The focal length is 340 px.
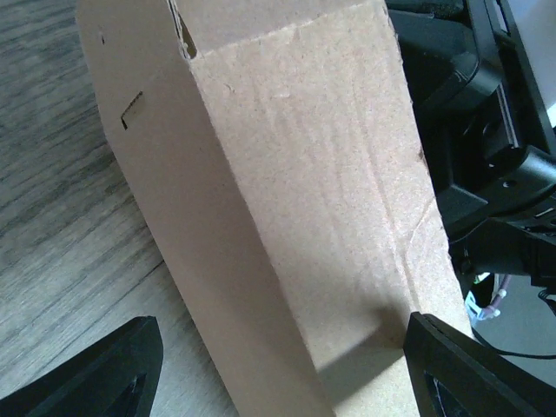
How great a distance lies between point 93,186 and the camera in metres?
0.17

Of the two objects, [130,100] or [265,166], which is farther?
[130,100]

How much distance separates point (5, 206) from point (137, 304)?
76mm

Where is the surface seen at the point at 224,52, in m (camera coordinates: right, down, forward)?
(-0.012, -0.032, 0.069)

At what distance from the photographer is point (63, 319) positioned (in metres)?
0.16

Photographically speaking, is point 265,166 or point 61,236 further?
point 61,236

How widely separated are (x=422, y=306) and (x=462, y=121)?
0.06 m

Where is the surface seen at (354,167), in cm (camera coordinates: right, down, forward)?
(1.8, -1.1, 8.3)

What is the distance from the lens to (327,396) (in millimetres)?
93

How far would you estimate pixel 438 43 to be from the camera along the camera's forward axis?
0.10 metres

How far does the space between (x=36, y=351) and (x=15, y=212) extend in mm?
64

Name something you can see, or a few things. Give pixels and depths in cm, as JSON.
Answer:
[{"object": "wall", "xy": [295, 192], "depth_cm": 7.8}]

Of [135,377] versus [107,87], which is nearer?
[135,377]

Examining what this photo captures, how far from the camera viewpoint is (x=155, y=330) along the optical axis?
9.2 centimetres

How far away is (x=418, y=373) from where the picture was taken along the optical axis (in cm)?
8.8

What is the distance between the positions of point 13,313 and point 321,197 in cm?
15.3

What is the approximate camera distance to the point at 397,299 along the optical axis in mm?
96

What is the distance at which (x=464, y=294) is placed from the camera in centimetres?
37.9
